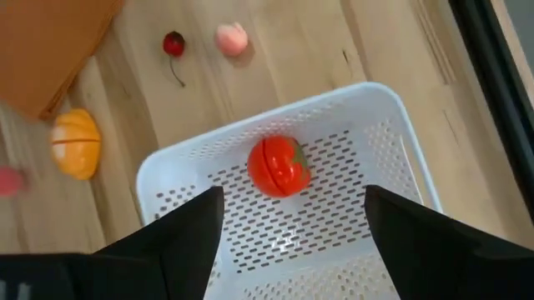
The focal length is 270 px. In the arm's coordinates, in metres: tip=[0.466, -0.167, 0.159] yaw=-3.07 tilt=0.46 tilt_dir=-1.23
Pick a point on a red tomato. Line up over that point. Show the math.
Red tomato: pixel (279, 171)
Where the gripper would land: (303, 185)
Error right in the picture ≈ -0.019 m
Error up in the picture ≈ 0.011 m
Picture right, in the arm's axes = (cos(yaw), sin(yaw)) = (cos(-3.07), sin(-3.07)) = (-0.997, -0.072)
Picture up, in the arm's axes = (-sin(yaw), cos(yaw)) = (0.072, -0.997)
Move = error right * picture right + error up * picture up = -0.019 * (-0.997, -0.072) + 0.011 * (0.072, -0.997) = (0.020, -0.010) m
Target = tip + move = (0.466, -0.167) + (0.020, -0.010) = (0.486, -0.177) m
Length of the move = sqrt(0.020^2 + (-0.010)^2) = 0.022 m
Lined up before the move (within 0.02 m)? 0.022 >= 0.02, so no
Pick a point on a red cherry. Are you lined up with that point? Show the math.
Red cherry: pixel (173, 41)
Where the gripper would land: (303, 185)
Error right in the picture ≈ -0.128 m
Error up in the picture ≈ 0.141 m
Picture right, in the arm's axes = (cos(yaw), sin(yaw)) = (cos(-3.07), sin(-3.07)) = (-0.997, -0.072)
Picture up, in the arm's axes = (-sin(yaw), cos(yaw)) = (0.072, -0.997)
Move = error right * picture right + error up * picture up = -0.128 * (-0.997, -0.072) + 0.141 * (0.072, -0.997) = (0.138, -0.131) m
Target = tip + move = (0.466, -0.167) + (0.138, -0.131) = (0.604, -0.298) m
Length of the move = sqrt(0.138^2 + (-0.131)^2) = 0.190 m
Lined up (within 0.02 m)? 0.190 >= 0.02, so no
